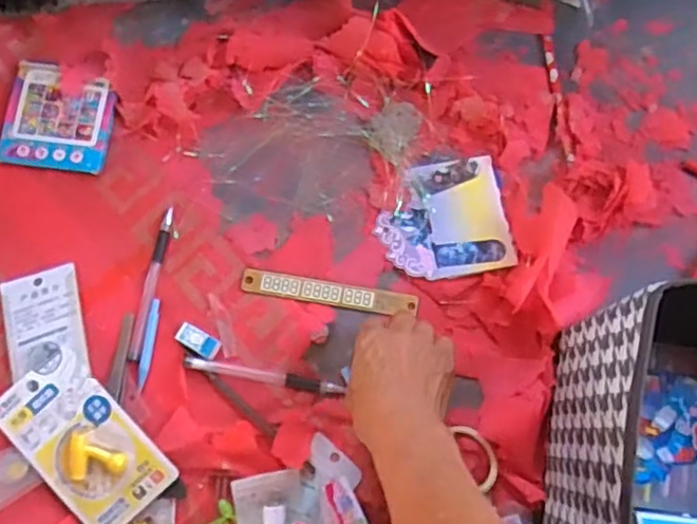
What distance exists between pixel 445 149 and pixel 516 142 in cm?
6.2

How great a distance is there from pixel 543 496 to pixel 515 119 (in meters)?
0.317

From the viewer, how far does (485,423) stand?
535 mm

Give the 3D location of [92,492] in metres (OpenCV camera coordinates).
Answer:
(-0.198, 0.178, 0.522)

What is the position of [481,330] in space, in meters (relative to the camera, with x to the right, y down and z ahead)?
(0.110, 0.056, 0.559)

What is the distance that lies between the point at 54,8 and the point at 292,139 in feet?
0.812

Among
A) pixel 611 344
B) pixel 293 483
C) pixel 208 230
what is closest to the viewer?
pixel 611 344

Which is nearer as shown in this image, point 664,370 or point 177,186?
point 664,370

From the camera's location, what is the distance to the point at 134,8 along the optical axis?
2.091ft

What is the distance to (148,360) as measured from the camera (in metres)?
0.554

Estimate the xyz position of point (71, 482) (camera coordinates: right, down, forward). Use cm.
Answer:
(-21.3, 16.9, 51.9)

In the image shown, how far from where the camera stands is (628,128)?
0.602 m

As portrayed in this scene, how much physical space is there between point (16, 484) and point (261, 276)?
0.249 meters

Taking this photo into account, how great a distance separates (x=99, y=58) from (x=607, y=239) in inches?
18.68

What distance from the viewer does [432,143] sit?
598mm

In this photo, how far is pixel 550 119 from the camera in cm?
59.6

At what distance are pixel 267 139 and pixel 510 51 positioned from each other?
23.8 cm

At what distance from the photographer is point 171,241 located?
580mm

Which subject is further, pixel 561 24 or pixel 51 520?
pixel 561 24

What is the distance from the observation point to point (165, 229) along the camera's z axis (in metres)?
0.581

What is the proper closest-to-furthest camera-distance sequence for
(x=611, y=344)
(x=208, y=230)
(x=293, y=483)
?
(x=611, y=344), (x=293, y=483), (x=208, y=230)

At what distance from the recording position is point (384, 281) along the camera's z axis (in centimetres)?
57.0

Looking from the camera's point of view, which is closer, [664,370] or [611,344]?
[611,344]
